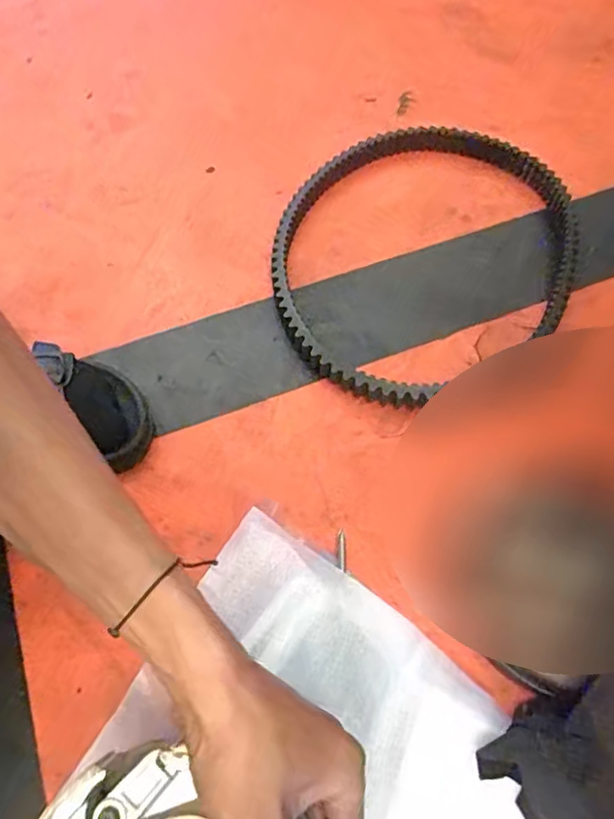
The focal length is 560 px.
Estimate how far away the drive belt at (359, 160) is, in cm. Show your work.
Edge pixels: (270, 267), (577, 267)
Actual span ≈ 30.2 cm
Apparent span = 577 - 270 = 307 px
Distance = focal length × actual span / apparent span = 560 × 30.2 / 307 = 55.1 cm
